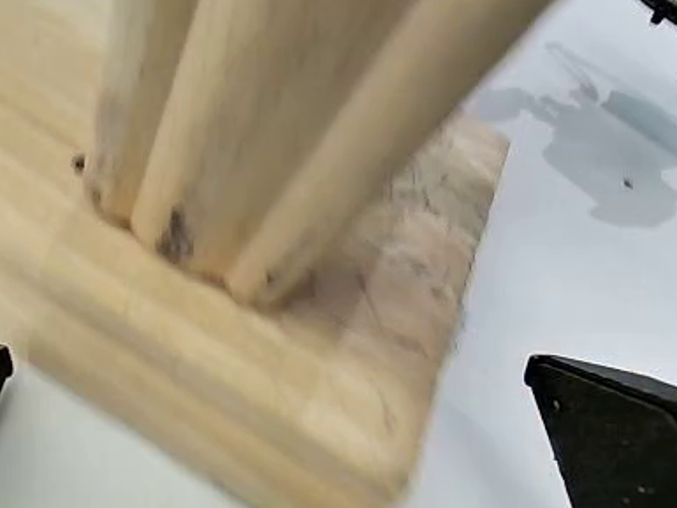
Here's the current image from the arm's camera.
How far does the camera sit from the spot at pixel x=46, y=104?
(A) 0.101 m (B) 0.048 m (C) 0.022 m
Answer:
(A) 0.101 m
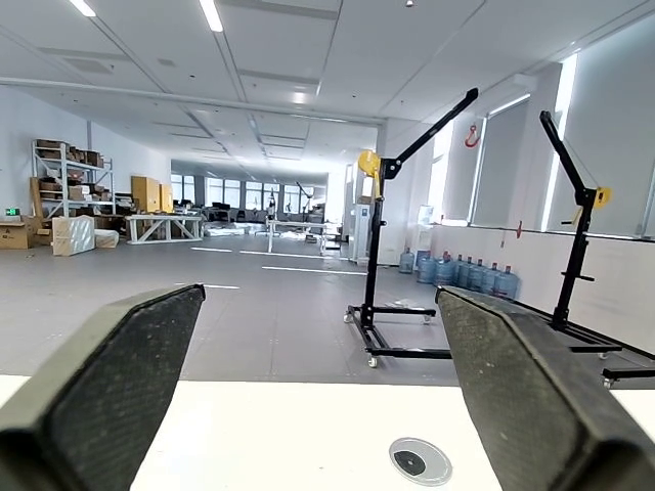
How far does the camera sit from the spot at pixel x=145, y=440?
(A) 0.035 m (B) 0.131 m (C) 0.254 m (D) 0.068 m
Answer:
(D) 0.068 m
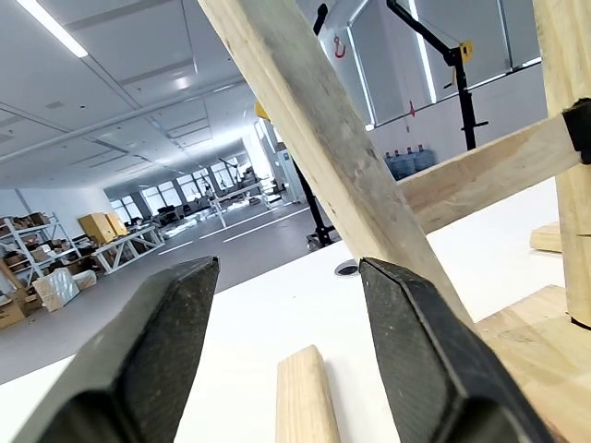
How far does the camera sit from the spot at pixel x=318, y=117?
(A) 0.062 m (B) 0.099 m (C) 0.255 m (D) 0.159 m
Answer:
(B) 0.099 m
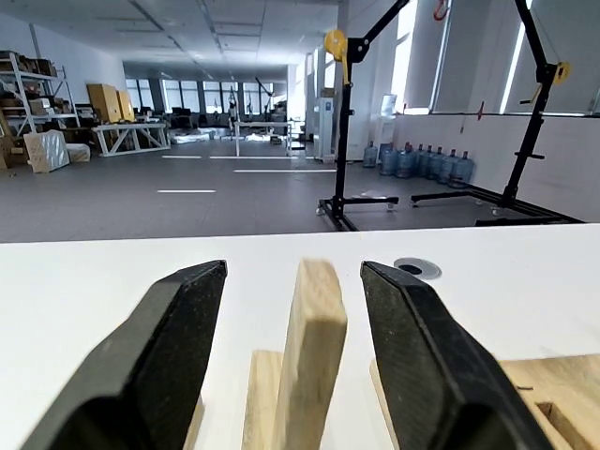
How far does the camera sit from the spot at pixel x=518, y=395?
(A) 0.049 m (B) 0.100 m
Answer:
(A) 0.049 m
